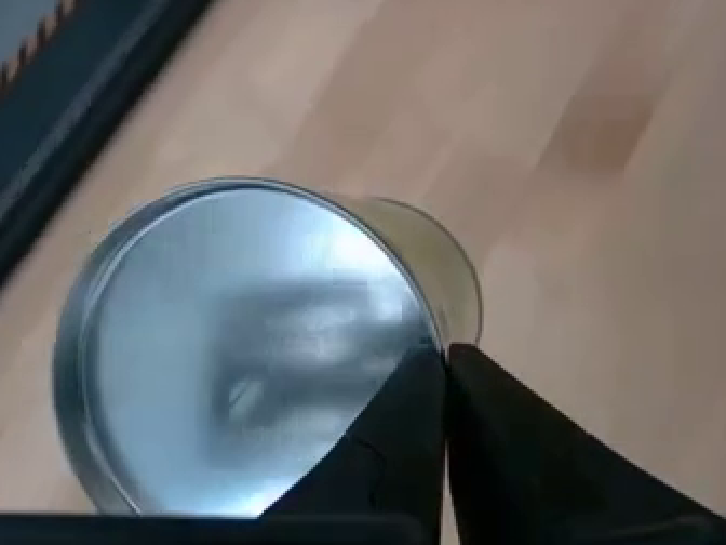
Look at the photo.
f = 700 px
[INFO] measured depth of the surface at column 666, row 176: 40.3 cm
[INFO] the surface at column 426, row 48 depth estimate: 44.2 cm
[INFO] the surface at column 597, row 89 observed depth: 42.3 cm
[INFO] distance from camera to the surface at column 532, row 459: 6.9 cm
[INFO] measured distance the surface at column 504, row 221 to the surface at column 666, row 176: 9.9 cm
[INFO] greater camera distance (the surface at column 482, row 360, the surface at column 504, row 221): the surface at column 504, row 221
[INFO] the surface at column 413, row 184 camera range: 41.5 cm
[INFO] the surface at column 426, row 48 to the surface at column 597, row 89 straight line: 10.9 cm
